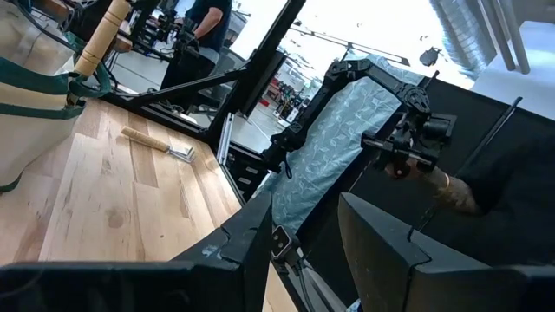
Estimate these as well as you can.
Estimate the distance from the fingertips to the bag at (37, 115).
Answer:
About 12 in
